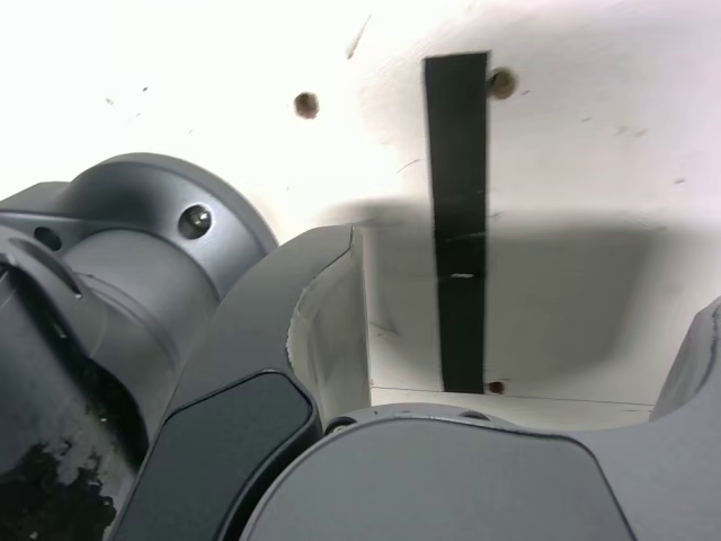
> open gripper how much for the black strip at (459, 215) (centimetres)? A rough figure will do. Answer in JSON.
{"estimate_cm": 2}
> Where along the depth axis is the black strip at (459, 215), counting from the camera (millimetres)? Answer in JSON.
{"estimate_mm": 162}
